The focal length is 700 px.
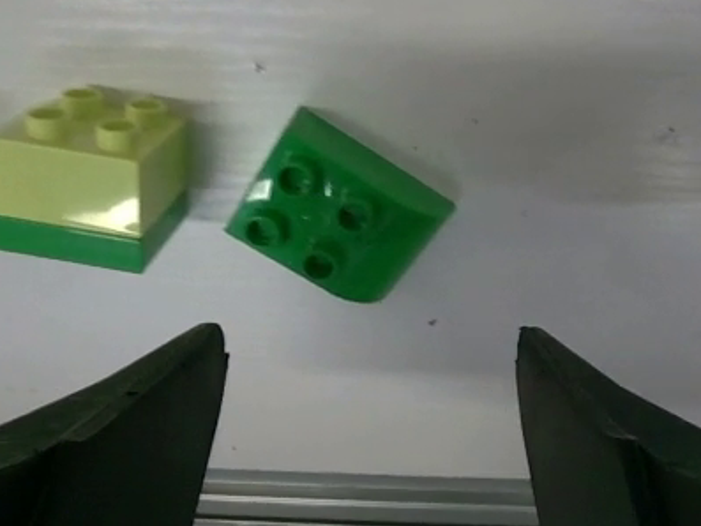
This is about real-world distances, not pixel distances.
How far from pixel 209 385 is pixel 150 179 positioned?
0.051 metres

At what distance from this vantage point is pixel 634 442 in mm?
83

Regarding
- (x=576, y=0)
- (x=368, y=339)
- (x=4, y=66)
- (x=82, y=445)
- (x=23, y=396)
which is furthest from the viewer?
(x=23, y=396)

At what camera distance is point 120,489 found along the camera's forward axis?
0.098m

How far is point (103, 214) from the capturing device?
157 millimetres

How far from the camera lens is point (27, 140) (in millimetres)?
154

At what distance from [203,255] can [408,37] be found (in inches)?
3.26

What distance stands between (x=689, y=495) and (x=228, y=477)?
7.89 inches

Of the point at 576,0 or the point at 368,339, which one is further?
the point at 368,339

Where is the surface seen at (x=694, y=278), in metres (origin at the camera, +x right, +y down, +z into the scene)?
(0.093, 0.004, 0.181)

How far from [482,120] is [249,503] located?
0.157m

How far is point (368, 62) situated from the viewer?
164 millimetres

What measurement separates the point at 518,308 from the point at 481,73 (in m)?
0.067

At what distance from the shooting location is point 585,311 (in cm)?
19.0

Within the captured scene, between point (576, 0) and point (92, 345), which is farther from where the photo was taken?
point (92, 345)

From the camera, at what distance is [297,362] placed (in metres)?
0.212

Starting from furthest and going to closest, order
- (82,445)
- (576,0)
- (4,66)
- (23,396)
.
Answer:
(23,396), (4,66), (576,0), (82,445)

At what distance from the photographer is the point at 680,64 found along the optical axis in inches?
6.07

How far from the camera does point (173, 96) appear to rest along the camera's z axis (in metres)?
0.175

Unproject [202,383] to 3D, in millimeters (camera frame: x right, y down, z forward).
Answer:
(-28, 23, 135)

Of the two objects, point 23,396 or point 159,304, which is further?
point 23,396

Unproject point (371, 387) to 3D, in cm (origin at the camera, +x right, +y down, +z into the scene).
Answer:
(0.7, 3.8, 21.3)

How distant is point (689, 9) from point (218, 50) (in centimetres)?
10.9
